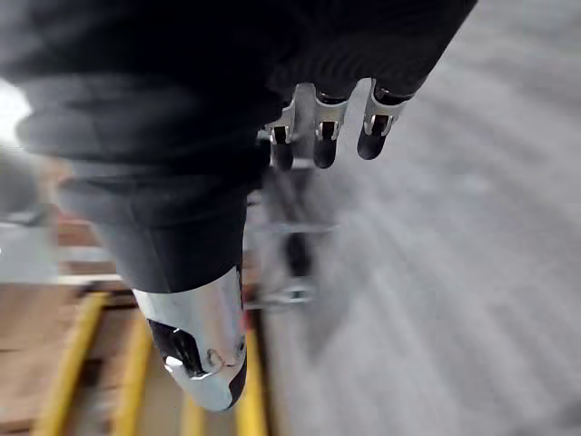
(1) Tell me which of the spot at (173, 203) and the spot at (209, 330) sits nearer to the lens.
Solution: Closer: the spot at (173, 203)
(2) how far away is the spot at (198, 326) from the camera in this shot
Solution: Around 7.7 centimetres.
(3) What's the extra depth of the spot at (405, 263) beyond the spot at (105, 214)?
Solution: Estimated 71.4 centimetres.
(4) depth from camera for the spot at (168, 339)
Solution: Maybe 7.9 centimetres.
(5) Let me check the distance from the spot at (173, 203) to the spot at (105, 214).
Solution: That's roughly 1.2 centimetres.
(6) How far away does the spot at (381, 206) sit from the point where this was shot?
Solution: 83.8 centimetres.
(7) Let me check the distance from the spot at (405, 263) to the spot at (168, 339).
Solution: Around 78.1 centimetres.
